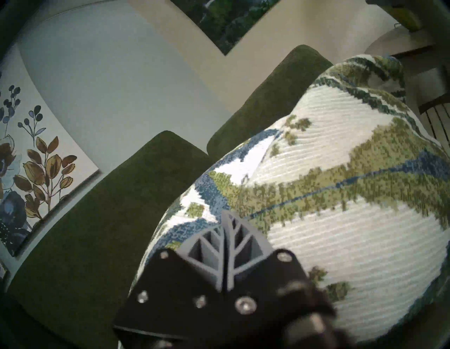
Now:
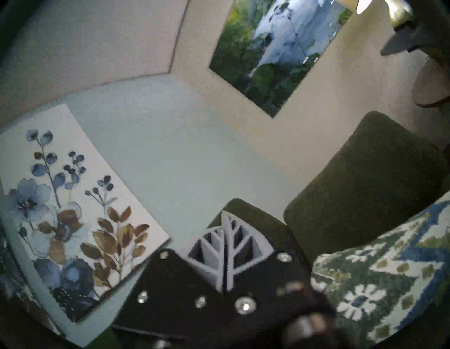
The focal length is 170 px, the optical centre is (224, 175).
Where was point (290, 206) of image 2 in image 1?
[213, 137]
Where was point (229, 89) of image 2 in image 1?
[183, 18]
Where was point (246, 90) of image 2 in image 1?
[200, 21]
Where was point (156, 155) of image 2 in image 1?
[90, 83]
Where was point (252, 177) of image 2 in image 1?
[197, 117]
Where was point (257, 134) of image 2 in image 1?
[208, 72]
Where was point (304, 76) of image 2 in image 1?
[263, 15]
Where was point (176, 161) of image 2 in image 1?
[111, 90]
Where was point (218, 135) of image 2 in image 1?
[165, 67]
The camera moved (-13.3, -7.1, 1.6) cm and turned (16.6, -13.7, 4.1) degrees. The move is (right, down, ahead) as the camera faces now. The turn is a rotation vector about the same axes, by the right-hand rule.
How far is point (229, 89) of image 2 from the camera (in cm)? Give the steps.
Same point in image 1: (183, 18)
Lens distortion: too large to triangulate
Estimated depth: about 156.3 cm
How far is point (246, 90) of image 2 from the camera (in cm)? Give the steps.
Same point in image 1: (200, 21)
Lens distortion: too large to triangulate
Estimated depth: about 148.7 cm
